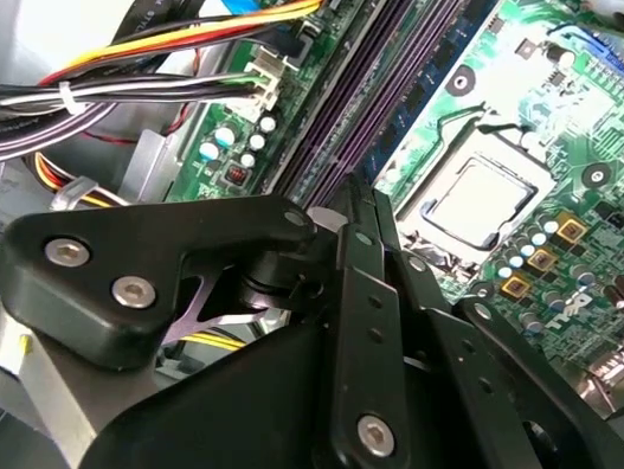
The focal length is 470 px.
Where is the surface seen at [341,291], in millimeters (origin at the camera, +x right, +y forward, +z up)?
(6, 93, -11)

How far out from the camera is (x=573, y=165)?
0.196 m

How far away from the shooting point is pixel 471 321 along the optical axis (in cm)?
11.2

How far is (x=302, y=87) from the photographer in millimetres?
181

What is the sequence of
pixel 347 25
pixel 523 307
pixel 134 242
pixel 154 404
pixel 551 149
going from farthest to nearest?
pixel 523 307 > pixel 551 149 > pixel 347 25 > pixel 134 242 > pixel 154 404

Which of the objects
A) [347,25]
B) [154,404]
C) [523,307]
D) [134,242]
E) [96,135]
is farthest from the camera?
[523,307]

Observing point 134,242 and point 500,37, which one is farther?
point 500,37

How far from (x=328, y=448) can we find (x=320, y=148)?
14.8 cm

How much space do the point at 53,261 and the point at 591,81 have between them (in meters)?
0.192

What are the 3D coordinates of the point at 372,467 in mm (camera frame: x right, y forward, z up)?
(8, 59, -29)

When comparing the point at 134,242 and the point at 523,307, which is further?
the point at 523,307

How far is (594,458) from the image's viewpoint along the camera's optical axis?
8.0 centimetres

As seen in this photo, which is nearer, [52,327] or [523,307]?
[52,327]

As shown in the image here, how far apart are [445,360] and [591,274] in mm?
172

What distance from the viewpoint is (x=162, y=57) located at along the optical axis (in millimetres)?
141

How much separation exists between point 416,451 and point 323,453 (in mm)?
18

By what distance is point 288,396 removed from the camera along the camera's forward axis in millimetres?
72

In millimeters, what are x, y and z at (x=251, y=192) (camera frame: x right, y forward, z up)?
(-26, 205, 18)

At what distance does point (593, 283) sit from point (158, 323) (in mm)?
224

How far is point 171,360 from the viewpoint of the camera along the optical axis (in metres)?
0.280

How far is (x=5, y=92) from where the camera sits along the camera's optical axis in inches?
5.38

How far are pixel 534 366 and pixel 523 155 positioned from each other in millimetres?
115

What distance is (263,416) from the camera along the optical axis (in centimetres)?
6.7
